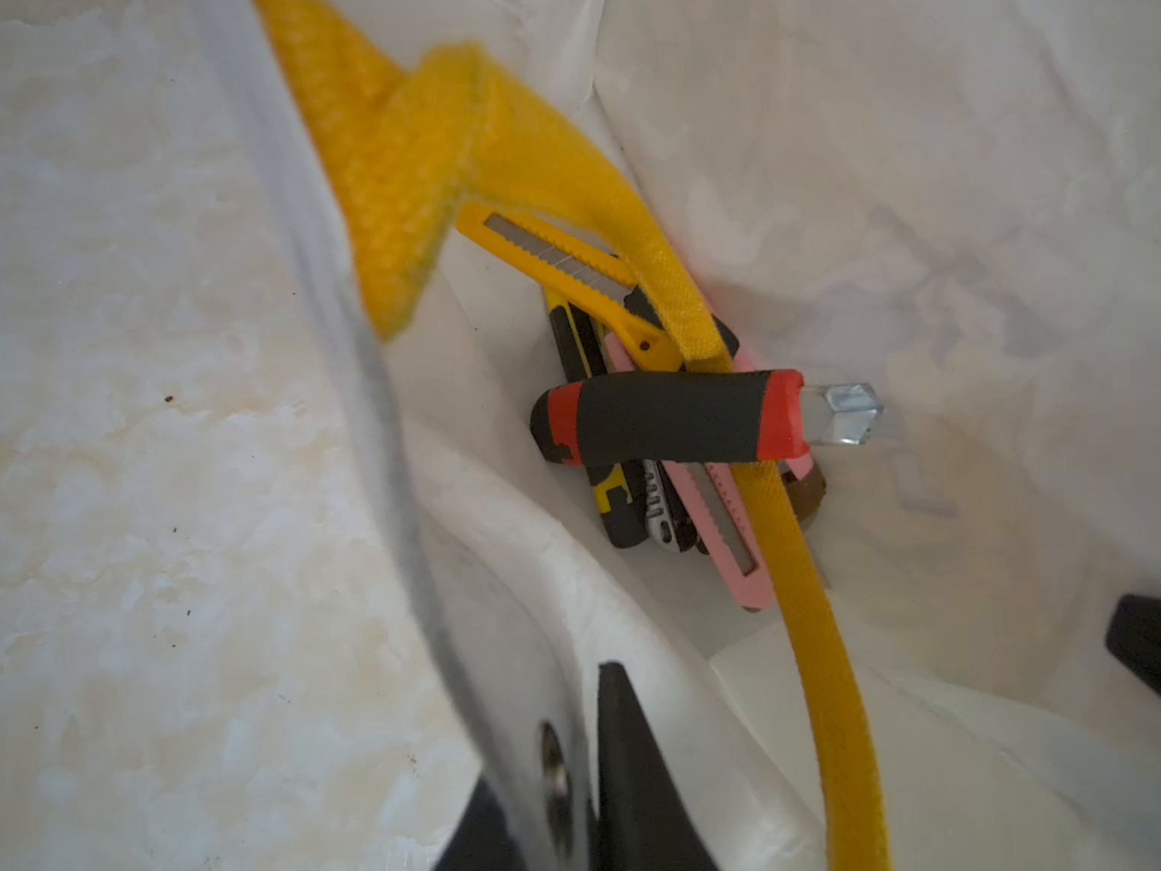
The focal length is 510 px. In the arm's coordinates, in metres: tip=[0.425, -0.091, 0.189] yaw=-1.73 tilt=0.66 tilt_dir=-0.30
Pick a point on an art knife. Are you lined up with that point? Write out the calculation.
Art knife: pixel (673, 416)
Going straight down, the gripper lands at: (538, 576)
Offset right in the picture: about 0.035 m
Offset up in the picture: about 0.058 m
Picture right, in the arm's axes = (cos(yaw), sin(yaw)) = (cos(-1.73), sin(-1.73)) = (-0.159, -0.987)
Picture up, in the arm's axes = (-sin(yaw), cos(yaw)) = (0.987, -0.159)
Move = offset right * picture right + offset up * picture up = 0.035 * (-0.159, -0.987) + 0.058 * (0.987, -0.159) = (0.052, -0.044) m
Target = tip + move = (0.425, -0.091) + (0.052, -0.044) = (0.477, -0.135) m
Length of the move = sqrt(0.052^2 + (-0.044)^2) = 0.068 m
Lined up (within 0.02 m)? 0.068 >= 0.02, so no
